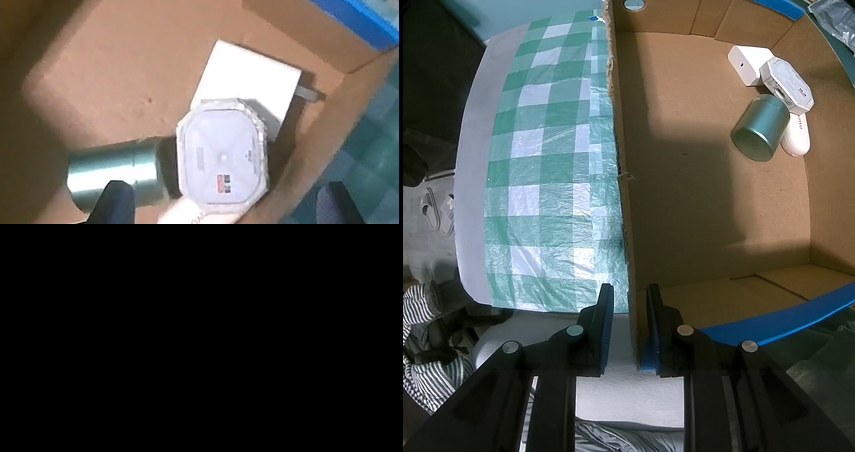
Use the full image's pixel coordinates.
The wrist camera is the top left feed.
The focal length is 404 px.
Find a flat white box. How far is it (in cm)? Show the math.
Position in the image: (251, 77)
Endpoints: (204, 70), (289, 106)
Apparent span = √((289 − 204)² + (106 − 70)²) = 92 px
Actual span ≈ 5.6 cm
Distance from the camera = focal length × actual span / apparent span = 404 × 5.6 / 92 = 24.6 cm
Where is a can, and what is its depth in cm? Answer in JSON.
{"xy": [112, 162], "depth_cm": 23.1}
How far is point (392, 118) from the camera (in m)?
0.265
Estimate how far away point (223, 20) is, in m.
0.277
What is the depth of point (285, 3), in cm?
21.8
